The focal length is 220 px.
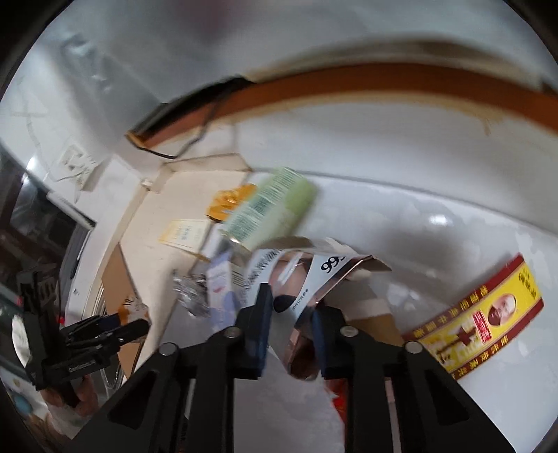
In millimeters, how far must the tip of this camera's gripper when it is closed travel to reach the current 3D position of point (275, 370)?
118

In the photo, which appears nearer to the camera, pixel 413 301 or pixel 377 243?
pixel 413 301

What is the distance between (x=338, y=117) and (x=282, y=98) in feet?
0.193

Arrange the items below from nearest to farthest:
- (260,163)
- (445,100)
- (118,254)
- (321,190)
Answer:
(445,100), (321,190), (260,163), (118,254)

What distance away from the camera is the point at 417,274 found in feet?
0.562

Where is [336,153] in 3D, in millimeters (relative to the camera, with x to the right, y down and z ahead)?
(56, -97, 227)

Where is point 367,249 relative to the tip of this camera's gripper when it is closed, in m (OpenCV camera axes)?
(0.079, -0.026, 0.078)

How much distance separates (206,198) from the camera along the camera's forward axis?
400mm

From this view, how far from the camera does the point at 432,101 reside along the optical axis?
0.109 m

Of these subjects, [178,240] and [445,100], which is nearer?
[445,100]

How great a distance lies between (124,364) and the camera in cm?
31.1

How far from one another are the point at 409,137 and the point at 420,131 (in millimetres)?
14

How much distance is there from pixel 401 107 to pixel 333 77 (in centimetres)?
5.9

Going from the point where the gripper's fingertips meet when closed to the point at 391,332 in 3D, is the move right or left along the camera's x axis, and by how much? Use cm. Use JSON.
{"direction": "right", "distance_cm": 6.9}

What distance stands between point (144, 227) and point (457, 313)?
69.4cm

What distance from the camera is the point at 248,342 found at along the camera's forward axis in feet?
0.254

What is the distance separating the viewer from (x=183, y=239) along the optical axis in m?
0.297

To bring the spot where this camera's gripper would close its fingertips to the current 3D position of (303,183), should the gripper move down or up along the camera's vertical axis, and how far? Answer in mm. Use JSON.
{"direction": "up", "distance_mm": 97}

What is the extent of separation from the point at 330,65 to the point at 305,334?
18.1 centimetres

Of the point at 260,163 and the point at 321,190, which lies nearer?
the point at 321,190

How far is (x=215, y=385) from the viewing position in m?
0.052

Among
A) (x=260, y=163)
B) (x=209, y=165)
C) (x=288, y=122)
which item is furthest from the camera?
(x=209, y=165)

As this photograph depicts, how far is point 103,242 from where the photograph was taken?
1.973ft

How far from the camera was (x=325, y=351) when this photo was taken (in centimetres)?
7.3

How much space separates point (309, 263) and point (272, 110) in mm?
181

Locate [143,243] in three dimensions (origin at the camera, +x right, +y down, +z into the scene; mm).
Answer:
(-379, 10, 484)

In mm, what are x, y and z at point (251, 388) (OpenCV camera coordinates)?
(-38, 161, 194)
